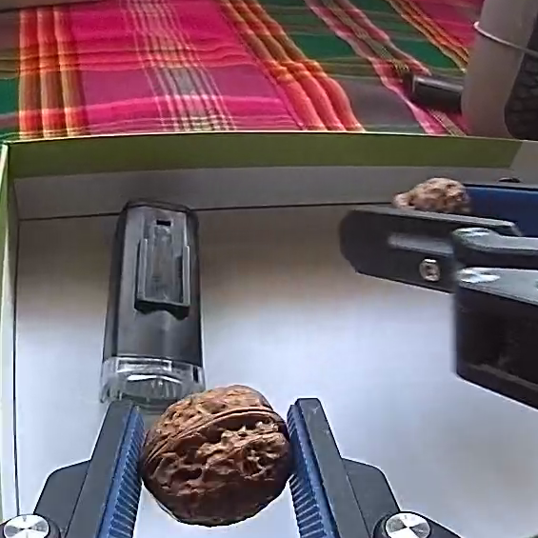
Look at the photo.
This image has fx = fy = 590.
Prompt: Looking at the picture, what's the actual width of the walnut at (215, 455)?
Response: about 2.7 centimeters

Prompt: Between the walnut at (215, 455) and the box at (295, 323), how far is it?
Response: about 8.9 centimeters

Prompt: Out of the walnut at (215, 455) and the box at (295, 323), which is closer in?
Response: the walnut

